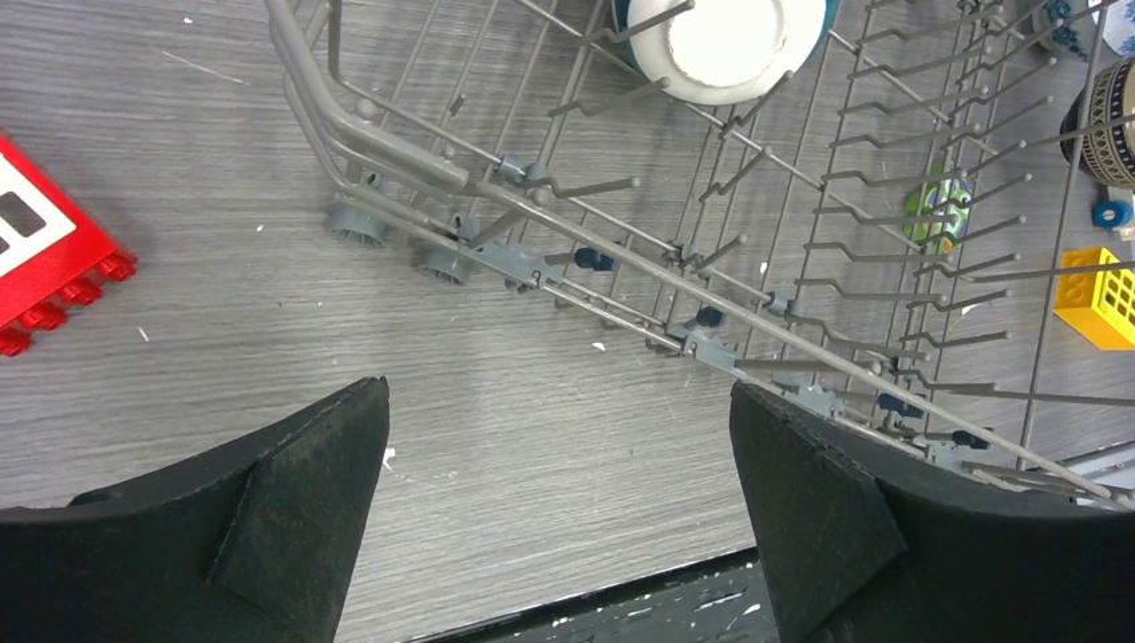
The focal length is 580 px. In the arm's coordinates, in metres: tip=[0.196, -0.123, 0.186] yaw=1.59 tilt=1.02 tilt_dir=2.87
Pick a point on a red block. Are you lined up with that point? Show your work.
Red block: at (60, 257)
Spot straight below the gripper: (423, 385)
Offset right in the image: about -0.148 m
Offset up in the image: about 0.051 m
Image right, in the arm's axes = (cos(yaw), sin(yaw)) = (cos(1.59), sin(1.59)) = (-0.019, 1.000)
Image up, in the arm's axes = (-sin(yaw), cos(yaw)) = (-1.000, -0.019)
Move = offset right * image right + offset up * image up = -0.148 * (-0.019, 1.000) + 0.051 * (-1.000, -0.019) = (-0.048, -0.149) m
Target = tip + move = (0.196, -0.123) + (-0.048, -0.149) = (0.148, -0.272) m
Length of the move = sqrt((-0.048)^2 + (-0.149)^2) = 0.157 m
Lined up (within 0.02 m)? 0.157 >= 0.02, so no
